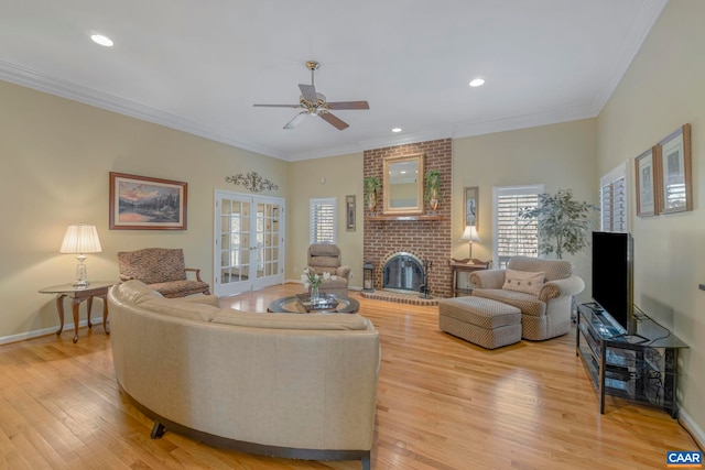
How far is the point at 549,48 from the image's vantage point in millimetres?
3096

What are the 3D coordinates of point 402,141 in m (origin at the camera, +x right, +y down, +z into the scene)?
(0.98, -1.83, 6.02)

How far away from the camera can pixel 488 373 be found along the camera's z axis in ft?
9.26

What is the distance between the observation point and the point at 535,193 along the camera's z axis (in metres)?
4.95

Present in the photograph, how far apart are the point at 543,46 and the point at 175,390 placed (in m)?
4.24

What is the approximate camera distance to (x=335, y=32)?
112 inches

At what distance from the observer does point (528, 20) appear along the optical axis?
268 cm

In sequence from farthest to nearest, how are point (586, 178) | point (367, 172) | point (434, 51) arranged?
point (367, 172) → point (586, 178) → point (434, 51)

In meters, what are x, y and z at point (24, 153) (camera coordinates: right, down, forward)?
(-3.80, -0.95, 3.57)

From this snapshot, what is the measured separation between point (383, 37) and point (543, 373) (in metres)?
3.47

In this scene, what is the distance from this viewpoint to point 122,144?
14.6 feet

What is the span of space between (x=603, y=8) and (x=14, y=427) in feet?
17.5

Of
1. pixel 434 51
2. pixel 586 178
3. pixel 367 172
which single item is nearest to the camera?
pixel 434 51

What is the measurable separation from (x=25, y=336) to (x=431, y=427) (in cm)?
465

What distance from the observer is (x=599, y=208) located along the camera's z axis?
4340 mm

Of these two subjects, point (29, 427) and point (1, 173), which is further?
point (1, 173)

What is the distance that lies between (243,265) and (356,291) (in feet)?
7.93

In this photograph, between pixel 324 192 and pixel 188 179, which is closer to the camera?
pixel 188 179

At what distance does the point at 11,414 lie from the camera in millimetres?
2154

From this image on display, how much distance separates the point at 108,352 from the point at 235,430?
98.6 inches

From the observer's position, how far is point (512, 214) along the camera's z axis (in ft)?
16.8

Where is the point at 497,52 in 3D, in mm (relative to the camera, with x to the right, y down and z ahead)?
(1479, -1867, 3143)

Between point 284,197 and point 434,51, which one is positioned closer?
point 434,51
